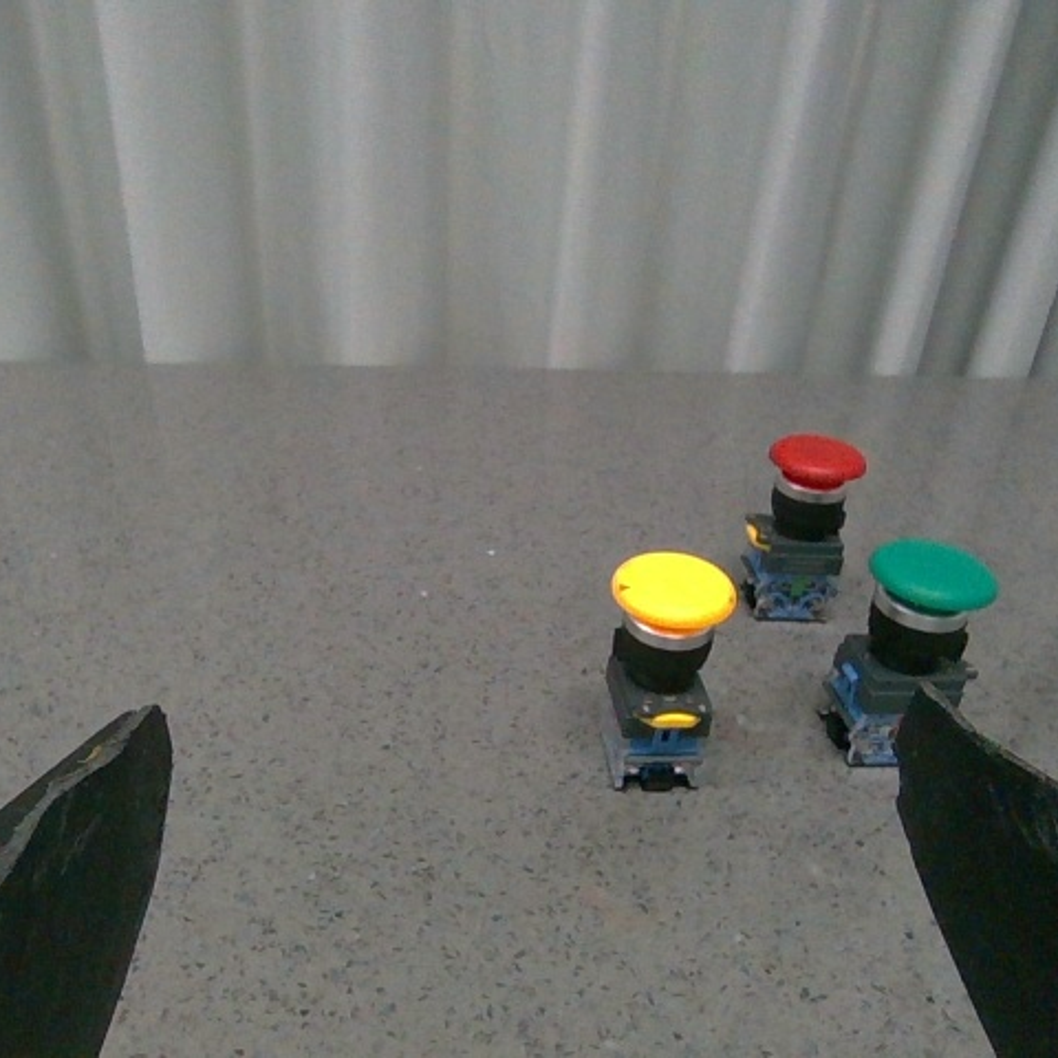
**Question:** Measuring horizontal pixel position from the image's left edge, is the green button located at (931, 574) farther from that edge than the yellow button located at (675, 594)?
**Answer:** Yes

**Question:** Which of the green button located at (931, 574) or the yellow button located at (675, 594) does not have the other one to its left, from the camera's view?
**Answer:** The yellow button

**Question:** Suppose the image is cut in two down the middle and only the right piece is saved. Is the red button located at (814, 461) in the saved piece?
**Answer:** Yes

